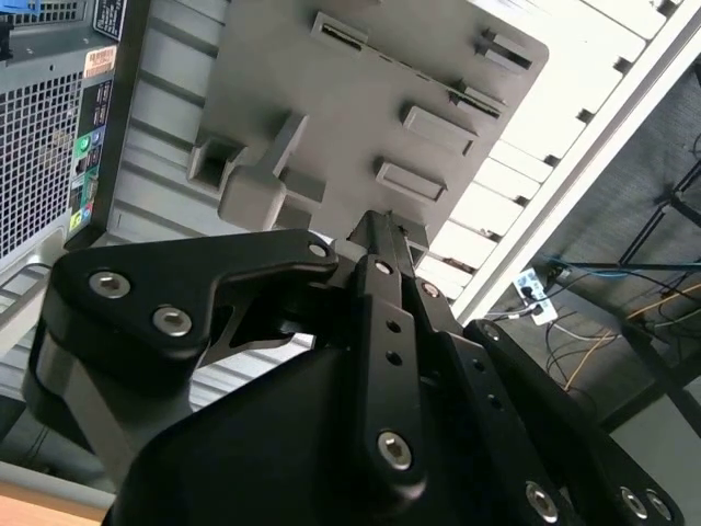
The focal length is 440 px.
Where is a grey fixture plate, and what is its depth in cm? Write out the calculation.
Location: (276, 70)
Endpoints: (204, 114), (507, 121)
Size in pixels = √((507 - 204)² + (121 - 114)²) = 303 px
Real size ≈ 23.4 cm
Distance from the camera = focal length × real size / size in pixels = 440 × 23.4 / 303 = 34.0 cm
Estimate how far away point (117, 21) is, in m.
0.29
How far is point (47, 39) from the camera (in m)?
0.24
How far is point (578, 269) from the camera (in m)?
1.31
